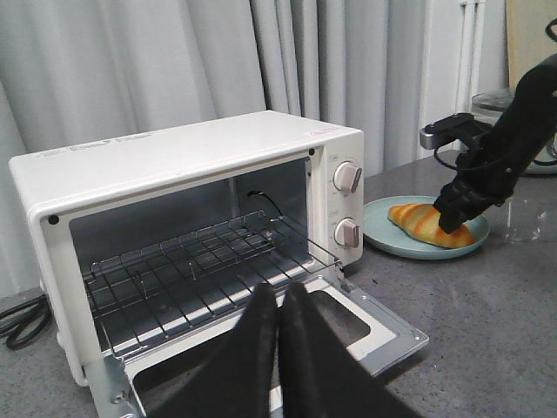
Check which of the spot at x=228, y=205 and the spot at x=335, y=29 is farther from the camera.
Answer:
The spot at x=335, y=29, it's more distant.
Please tell me the depth of the spot at x=433, y=297 as seen from the camera. No need to be exact.
Answer:
Estimated at 21 in.
I want to know how far the spot at x=474, y=92 is from the camera. No need to be exact.
Answer:
42 in or so.
Can you tell how far the spot at x=241, y=208 is from the camera? No need to be exact.
Answer:
Approximately 26 in.
Quick one: the spot at x=10, y=203 or the spot at x=82, y=202, which is farther out from the camera?
Answer:
The spot at x=10, y=203 is deeper.
Give the 3D distance separating the spot at x=433, y=297 and the spot at x=82, y=202. No need to be exact.
Answer:
About 16 in.
